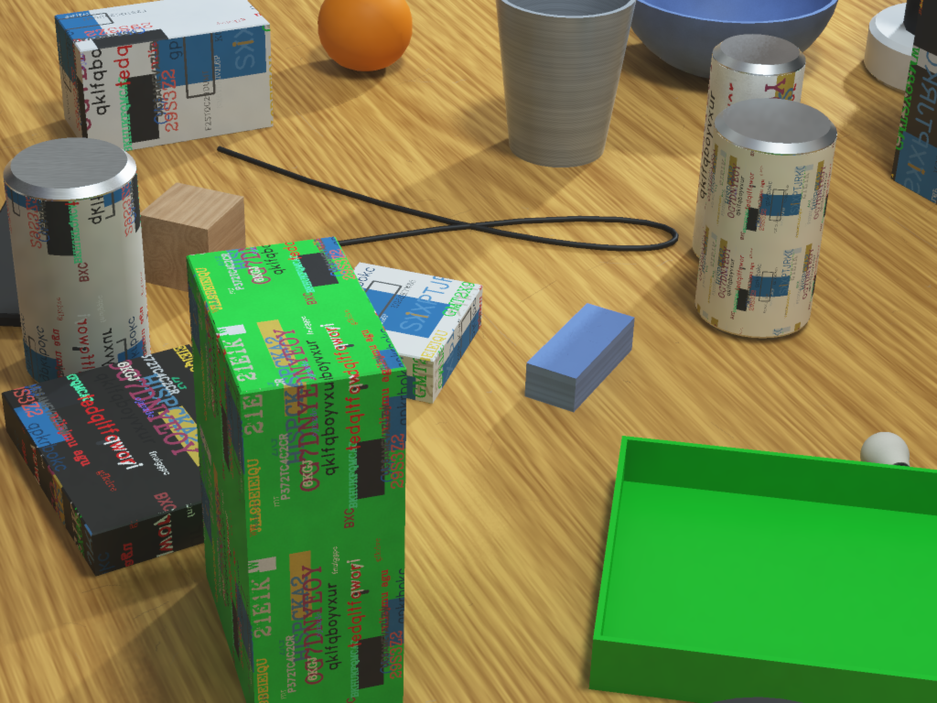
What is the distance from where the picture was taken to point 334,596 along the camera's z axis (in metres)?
0.723

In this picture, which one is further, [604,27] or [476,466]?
[604,27]

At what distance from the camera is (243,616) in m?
0.733

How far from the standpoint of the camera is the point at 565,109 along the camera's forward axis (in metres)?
1.174

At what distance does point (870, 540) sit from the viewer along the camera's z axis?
86.6 cm

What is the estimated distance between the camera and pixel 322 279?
2.396 feet

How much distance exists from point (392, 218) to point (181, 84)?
0.180m

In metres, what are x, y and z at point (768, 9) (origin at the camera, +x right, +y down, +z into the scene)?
(0.229, -0.261, 1.390)

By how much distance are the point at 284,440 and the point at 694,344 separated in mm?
395

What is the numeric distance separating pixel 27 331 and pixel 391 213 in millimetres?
276

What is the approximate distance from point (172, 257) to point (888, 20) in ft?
1.964

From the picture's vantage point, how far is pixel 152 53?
117.7 cm

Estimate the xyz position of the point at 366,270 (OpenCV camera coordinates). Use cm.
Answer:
(-5.7, -4.6, 102.3)

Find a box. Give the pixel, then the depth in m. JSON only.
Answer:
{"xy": [165, 71], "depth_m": 1.188}

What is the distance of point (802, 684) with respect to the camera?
758 mm

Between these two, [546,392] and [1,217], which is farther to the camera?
[1,217]

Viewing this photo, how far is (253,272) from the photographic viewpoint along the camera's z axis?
734mm

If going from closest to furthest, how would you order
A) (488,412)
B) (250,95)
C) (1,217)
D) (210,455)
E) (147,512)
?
(210,455), (147,512), (488,412), (1,217), (250,95)
